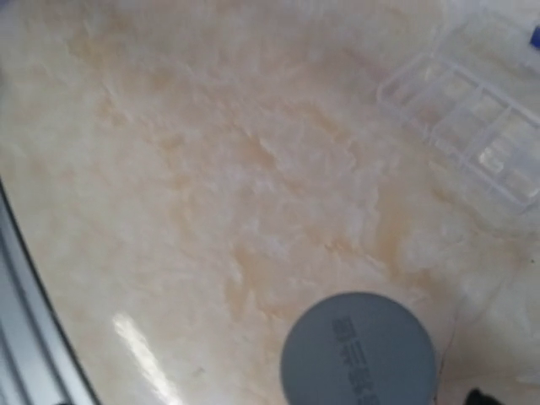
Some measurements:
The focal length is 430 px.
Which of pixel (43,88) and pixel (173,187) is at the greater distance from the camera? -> pixel (43,88)
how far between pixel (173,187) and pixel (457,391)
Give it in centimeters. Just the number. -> 22.6
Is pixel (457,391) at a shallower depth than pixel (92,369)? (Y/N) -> Y
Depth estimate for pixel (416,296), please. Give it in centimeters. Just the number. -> 24.0
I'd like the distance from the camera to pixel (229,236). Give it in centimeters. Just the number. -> 28.0
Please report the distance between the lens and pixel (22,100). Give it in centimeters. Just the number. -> 39.0
